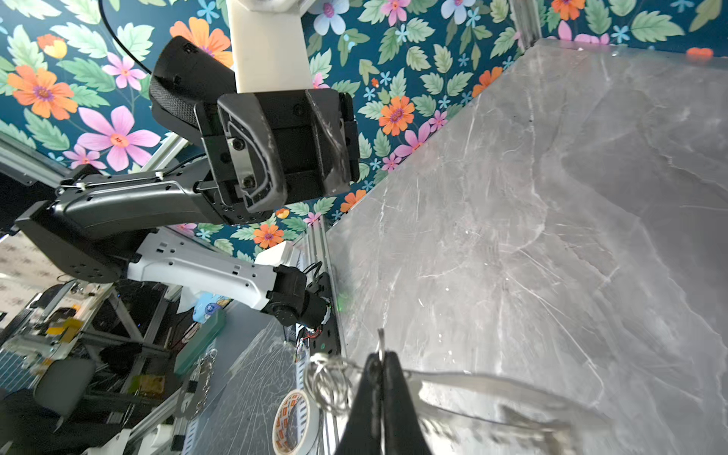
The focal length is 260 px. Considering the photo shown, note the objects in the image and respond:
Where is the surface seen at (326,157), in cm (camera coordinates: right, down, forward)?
(-3.3, -3.5, 15.5)

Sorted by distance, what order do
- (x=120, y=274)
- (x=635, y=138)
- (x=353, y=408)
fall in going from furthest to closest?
(x=635, y=138) → (x=120, y=274) → (x=353, y=408)

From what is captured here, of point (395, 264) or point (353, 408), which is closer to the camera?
point (353, 408)

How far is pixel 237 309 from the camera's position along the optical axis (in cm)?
79.0

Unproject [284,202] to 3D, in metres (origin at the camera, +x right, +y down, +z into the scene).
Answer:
(-0.062, -0.010, 0.162)

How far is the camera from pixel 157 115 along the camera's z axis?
216mm

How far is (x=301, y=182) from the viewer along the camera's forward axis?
18.0 centimetres

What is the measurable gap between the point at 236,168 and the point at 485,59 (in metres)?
0.75

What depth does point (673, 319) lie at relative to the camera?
0.26 m

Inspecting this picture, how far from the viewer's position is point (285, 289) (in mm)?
473

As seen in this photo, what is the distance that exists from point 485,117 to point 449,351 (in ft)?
1.56

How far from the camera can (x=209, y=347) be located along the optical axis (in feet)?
2.54

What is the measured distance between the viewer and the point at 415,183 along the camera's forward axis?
2.014ft

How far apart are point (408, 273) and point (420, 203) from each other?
0.517 ft

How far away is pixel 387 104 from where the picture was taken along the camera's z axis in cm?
67.7

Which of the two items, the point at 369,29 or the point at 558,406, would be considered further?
the point at 369,29

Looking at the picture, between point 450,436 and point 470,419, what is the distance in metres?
0.03
